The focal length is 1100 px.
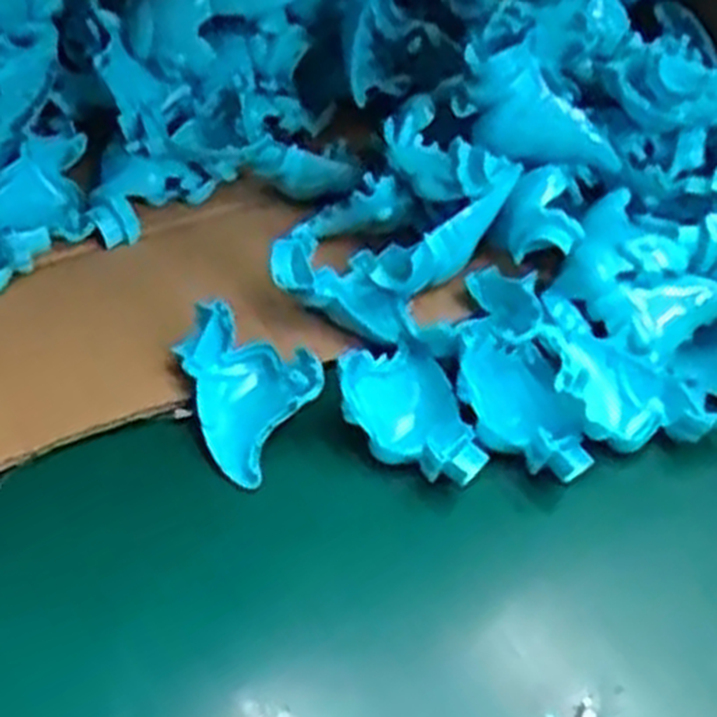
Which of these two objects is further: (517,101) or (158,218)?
(158,218)

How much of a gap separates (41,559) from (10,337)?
0.10 m

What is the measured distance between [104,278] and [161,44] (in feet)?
0.39

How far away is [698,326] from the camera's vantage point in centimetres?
47.0

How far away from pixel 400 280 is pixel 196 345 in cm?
9.5

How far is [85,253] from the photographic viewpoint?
53.2cm

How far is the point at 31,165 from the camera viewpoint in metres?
0.55

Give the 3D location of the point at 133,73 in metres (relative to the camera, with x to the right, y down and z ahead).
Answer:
(-0.111, -0.138, 0.554)

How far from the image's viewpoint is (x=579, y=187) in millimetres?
523

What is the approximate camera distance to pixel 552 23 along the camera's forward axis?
1.734ft

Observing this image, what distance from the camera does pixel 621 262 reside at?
0.47 meters

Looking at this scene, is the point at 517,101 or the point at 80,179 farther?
the point at 80,179

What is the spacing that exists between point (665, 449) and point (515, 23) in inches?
8.07

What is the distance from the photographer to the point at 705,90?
475mm

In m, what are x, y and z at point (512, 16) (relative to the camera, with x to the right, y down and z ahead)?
(0.066, -0.148, 0.512)

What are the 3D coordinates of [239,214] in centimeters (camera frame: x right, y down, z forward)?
(-6.0, -7.1, 55.9)

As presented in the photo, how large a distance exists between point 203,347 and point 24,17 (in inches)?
9.86

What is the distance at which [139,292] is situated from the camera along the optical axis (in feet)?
1.76

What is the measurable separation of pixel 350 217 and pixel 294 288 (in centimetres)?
6.5

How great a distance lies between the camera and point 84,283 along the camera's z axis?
0.53 m

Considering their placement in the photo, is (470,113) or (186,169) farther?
(186,169)
